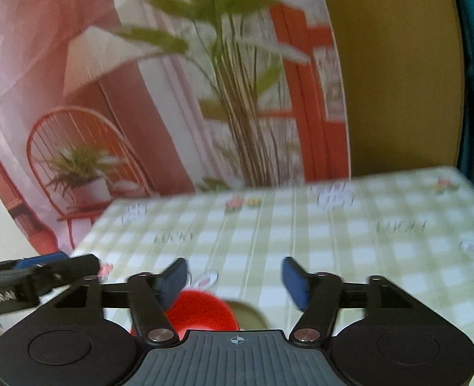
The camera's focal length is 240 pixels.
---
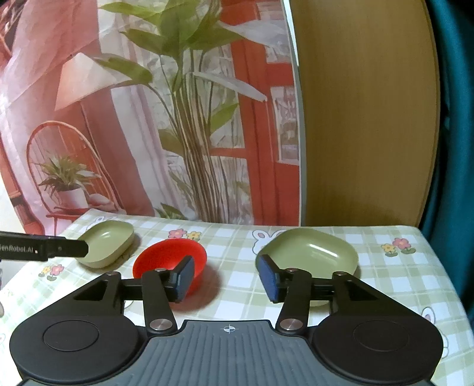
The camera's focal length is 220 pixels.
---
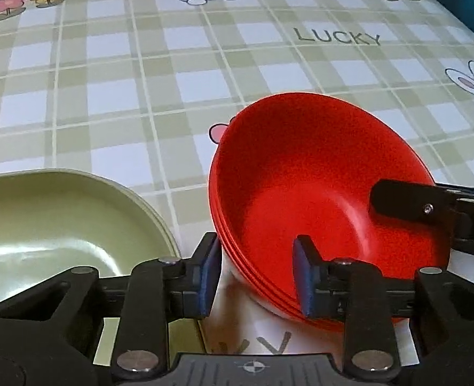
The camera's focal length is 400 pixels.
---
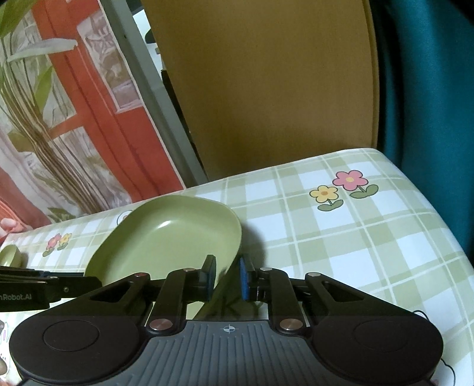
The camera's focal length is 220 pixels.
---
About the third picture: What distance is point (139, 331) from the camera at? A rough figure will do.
around 3 inches
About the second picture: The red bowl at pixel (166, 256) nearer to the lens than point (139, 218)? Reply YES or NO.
YES
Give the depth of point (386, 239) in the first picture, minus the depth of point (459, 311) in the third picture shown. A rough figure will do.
10 inches
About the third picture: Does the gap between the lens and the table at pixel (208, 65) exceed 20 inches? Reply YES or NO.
NO
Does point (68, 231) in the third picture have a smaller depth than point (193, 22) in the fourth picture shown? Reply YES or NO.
YES
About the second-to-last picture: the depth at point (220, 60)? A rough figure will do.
around 12 inches
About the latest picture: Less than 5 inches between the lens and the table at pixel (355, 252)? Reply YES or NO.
NO
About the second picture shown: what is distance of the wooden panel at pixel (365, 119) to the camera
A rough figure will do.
around 13 inches
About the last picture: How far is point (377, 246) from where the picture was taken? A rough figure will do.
around 6 inches
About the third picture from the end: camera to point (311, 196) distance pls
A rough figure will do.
around 18 inches
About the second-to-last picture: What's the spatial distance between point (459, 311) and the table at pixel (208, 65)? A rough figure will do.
around 10 inches
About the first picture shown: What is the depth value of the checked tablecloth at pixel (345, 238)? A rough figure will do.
around 14 inches
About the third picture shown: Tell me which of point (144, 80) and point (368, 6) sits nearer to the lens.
point (144, 80)
